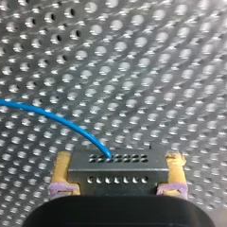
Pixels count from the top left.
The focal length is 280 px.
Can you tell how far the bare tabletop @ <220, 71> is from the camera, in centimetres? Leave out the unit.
27.8
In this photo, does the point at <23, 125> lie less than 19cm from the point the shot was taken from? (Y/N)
N
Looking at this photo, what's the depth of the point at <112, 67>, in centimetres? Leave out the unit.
28.8
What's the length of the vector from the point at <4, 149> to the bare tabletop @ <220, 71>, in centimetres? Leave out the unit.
25.7
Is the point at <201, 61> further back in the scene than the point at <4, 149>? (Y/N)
N
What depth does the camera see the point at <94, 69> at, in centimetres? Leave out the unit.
29.1
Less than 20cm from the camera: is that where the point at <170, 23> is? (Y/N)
N
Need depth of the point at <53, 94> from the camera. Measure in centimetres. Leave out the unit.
30.6
